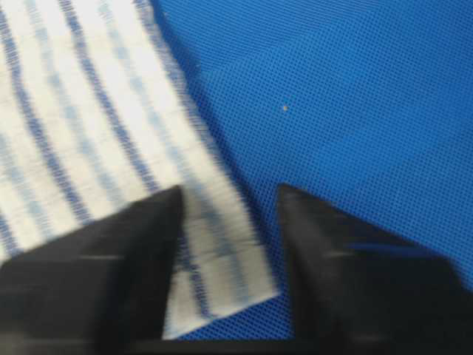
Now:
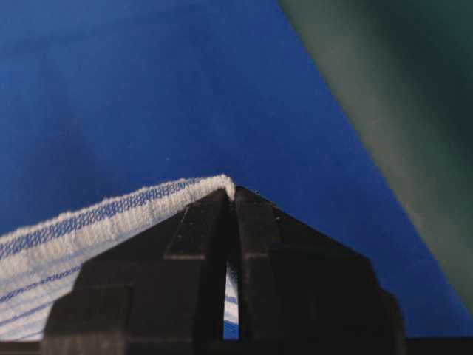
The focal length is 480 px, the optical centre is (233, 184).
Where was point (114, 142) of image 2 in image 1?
out of view
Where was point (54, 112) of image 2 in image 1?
out of view
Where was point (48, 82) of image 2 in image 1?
out of view
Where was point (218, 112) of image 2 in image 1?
out of view
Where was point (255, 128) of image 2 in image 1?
out of view
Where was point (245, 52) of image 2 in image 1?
out of view
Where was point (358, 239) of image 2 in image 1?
out of view
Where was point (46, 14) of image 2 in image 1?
out of view
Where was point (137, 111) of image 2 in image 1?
out of view
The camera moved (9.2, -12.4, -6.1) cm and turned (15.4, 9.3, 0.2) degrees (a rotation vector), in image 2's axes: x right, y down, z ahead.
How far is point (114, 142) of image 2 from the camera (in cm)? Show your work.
Match in image 1: out of view, so can't triangulate
Depth by eye ≈ 33.3 cm
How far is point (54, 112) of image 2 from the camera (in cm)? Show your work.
Match in image 1: out of view, so can't triangulate
Depth by eye ≈ 33.8 cm
